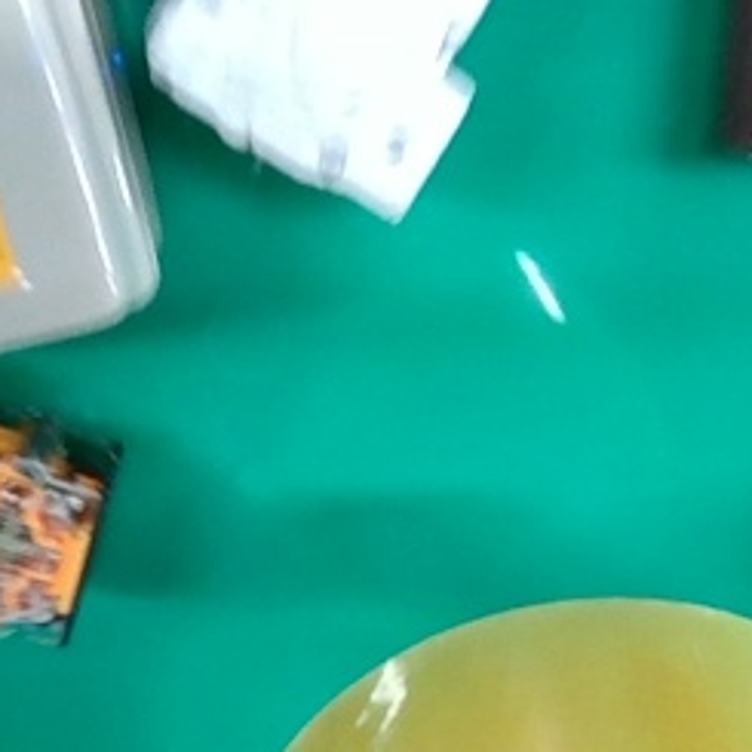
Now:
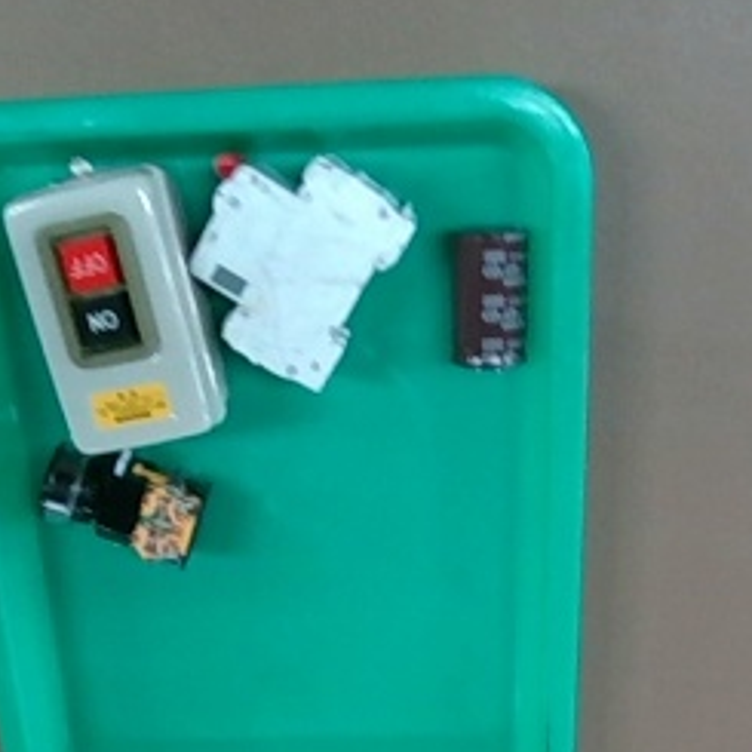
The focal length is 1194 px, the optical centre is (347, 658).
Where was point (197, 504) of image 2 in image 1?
[93, 499]
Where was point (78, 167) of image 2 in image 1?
out of view
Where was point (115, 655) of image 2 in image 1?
out of view
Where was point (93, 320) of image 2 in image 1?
out of view
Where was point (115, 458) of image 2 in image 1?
out of view
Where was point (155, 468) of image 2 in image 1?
out of view
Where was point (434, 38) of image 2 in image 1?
out of view
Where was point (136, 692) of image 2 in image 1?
out of view
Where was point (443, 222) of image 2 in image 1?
out of view
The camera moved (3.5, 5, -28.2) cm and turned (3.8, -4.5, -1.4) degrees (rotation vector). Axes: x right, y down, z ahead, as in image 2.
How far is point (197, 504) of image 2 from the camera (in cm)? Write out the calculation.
In image 1: (93, 499)
Lens distortion: small
With the camera's turn undone = (93, 499) rotated by (-3.8, 4.5, 1.4) degrees = (194, 576)
Disparity in y = 576 − 504 = 72 px
Pixels from centre = 576 − 658 = -82 px
Depth = (focal length × move down − pixels from centre × move ahead) / disparity = (1194 × 5 − (-82) × (-28.2)) / 72 = (5970 − 2312.4) / 72 = 3657.6 / 72 = 50.8 cm
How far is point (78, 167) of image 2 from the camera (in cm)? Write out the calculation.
In image 1: out of view, so can't triangulate
Depth ≈ 44.0 cm
